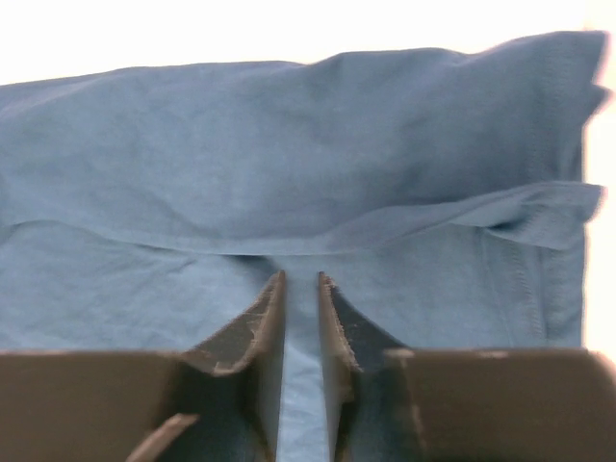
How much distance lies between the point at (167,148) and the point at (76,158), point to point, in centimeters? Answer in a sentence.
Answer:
The real-world distance between the point at (167,148) and the point at (76,158) is approximately 7.0 centimeters.
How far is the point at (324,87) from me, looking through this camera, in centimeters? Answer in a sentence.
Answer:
The estimated depth of the point at (324,87) from the camera is 20.4 centimeters.
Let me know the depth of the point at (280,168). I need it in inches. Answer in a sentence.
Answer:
From the viewpoint of this photo, the point at (280,168) is 8.6 inches away.
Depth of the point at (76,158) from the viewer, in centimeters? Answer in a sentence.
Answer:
From the lens, the point at (76,158) is about 24.9 centimeters away.
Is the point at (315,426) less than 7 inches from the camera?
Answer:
No
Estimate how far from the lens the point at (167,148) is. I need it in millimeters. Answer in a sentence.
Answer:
In camera coordinates, the point at (167,148) has a depth of 232 millimeters.
